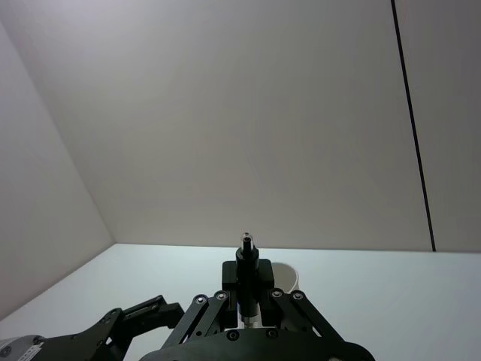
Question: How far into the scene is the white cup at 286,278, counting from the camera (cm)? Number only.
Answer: 41.0

